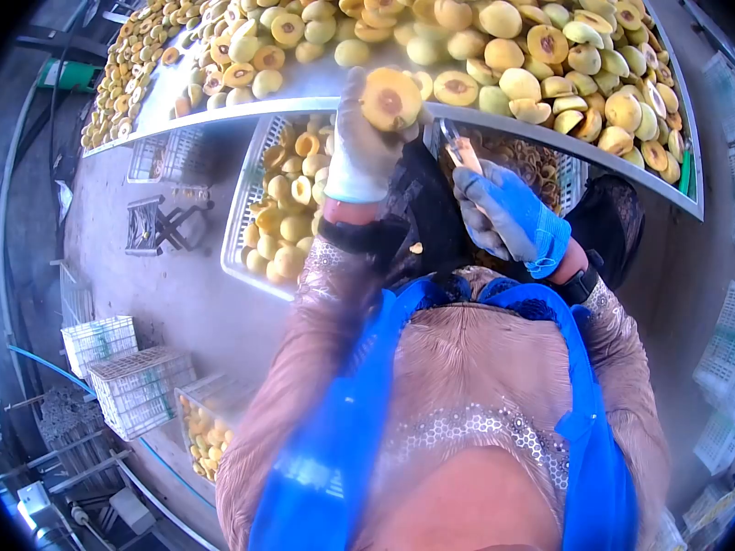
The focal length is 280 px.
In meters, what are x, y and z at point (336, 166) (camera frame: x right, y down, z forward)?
(-0.033, -0.114, 0.280)

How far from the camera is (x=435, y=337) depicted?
24.8cm

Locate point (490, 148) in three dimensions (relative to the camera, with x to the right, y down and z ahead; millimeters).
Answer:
(300, -315, 600)

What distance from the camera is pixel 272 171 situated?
68.0cm

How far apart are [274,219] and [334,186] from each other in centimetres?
38.5

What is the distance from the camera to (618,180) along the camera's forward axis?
0.31 meters

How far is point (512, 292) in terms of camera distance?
261 mm

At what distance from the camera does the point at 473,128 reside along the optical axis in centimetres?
61.8

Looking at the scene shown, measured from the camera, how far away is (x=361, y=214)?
308 mm

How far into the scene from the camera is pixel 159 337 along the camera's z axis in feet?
4.33

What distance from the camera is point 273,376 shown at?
0.845 feet

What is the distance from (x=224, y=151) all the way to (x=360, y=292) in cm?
99.0

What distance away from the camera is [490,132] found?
605 millimetres

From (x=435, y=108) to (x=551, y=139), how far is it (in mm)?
182

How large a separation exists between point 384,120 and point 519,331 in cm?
24.9

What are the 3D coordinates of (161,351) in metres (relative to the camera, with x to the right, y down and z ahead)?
(-1.137, 0.408, 1.207)
